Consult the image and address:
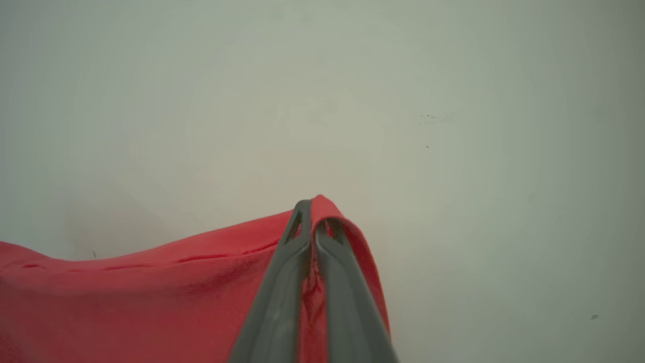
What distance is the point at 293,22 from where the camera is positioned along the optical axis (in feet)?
0.765

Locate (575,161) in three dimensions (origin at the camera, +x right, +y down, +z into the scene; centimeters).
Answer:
(19.4, -3.1, 18.2)

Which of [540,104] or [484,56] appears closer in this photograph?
[540,104]

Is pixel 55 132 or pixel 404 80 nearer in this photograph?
pixel 404 80

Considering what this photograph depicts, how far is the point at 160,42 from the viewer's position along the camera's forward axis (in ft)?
0.808

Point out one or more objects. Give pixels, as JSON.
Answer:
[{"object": "garment", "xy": [151, 297]}]

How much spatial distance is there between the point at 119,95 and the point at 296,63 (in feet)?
0.685

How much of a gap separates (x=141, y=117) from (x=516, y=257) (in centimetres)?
39.4

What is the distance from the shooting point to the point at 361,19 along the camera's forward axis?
0.213 meters

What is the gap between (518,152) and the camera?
0.190m

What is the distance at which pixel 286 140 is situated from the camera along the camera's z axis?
230 mm

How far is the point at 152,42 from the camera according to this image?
24.9cm

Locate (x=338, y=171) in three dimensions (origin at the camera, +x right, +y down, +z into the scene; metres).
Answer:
(0.014, -0.027, 0.224)

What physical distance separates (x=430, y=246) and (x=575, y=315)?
135mm

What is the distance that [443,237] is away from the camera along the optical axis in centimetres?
21.4

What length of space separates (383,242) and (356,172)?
69 mm

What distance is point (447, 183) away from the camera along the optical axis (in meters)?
0.206

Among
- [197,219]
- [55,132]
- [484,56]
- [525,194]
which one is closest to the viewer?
[525,194]
